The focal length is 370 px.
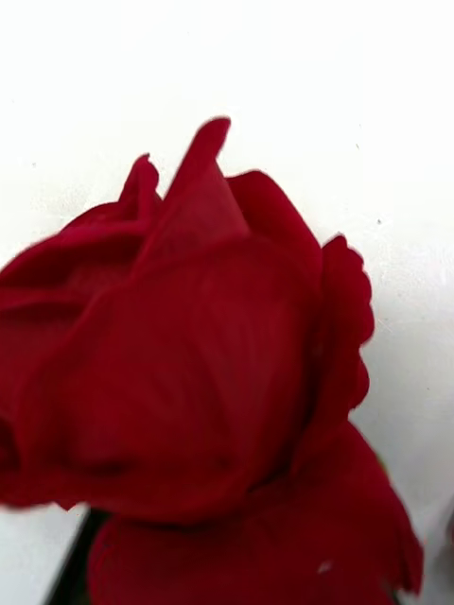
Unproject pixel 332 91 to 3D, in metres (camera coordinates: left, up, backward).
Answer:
(-0.032, 0.064, -0.110)

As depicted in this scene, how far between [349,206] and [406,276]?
0.089 feet

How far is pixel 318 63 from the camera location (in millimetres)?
110

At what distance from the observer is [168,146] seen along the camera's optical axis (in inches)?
4.16

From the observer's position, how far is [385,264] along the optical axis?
11.1 cm

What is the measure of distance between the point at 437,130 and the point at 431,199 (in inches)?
0.85

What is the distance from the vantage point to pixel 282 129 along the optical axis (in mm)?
109

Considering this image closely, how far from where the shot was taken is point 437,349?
11.2 centimetres

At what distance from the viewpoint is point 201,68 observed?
0.107 m

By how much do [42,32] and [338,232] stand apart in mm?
101

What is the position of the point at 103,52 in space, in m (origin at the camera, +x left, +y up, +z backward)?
(0.035, 0.071, -0.104)

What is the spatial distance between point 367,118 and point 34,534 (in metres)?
0.152

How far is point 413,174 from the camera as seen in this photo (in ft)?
0.368

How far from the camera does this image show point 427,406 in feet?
0.364

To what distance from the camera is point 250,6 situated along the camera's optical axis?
0.356 feet

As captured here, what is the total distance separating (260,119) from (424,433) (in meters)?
0.106

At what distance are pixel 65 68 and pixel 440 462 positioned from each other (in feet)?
0.522

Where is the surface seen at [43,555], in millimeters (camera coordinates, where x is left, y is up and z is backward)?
(50, -69, -100)
